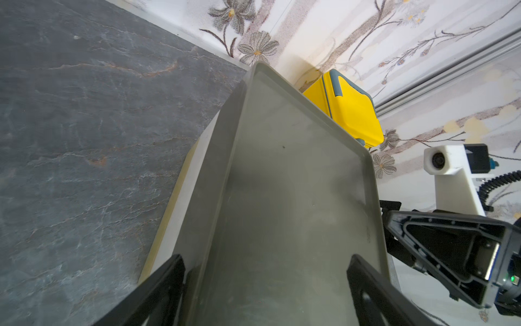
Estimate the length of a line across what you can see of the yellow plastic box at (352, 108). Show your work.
Actual size ≈ 23.8 cm
Opposite edges: (318, 79), (383, 135)
Size in the image = √((383 - 318)² + (135 - 79)²) = 86 px
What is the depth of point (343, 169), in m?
0.211
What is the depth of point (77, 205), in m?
0.218
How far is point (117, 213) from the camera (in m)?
0.237
